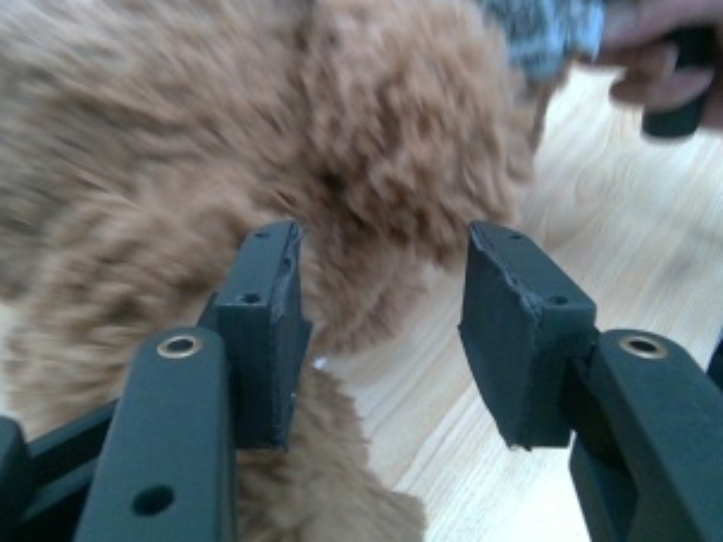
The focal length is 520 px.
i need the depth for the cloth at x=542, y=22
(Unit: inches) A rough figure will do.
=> 7 inches.
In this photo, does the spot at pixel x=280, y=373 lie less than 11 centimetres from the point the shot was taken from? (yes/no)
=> Yes.
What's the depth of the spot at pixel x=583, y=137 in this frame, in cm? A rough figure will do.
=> 36 centimetres.
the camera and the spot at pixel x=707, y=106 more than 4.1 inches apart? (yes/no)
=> Yes.
